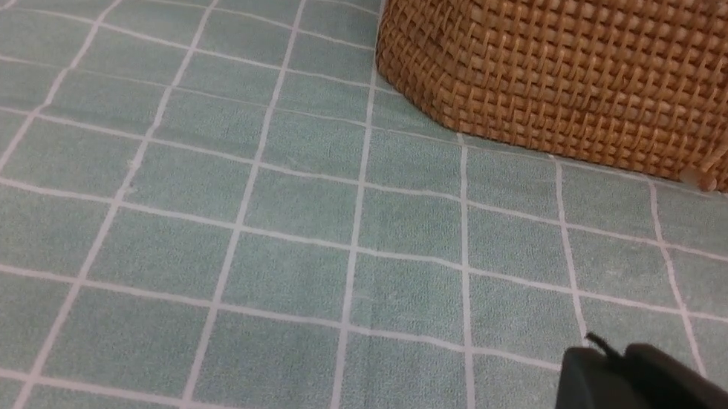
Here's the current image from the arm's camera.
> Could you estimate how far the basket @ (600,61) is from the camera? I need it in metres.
Close to 0.307 m.
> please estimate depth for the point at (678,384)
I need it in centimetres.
The depth is 10.1 cm.
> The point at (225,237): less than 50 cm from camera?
Yes.
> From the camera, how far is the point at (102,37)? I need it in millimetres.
It's roughly 334 mm from the lens.
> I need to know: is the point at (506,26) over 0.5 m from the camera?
No.
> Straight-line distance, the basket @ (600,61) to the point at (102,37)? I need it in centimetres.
Somewhere around 23.8 cm.
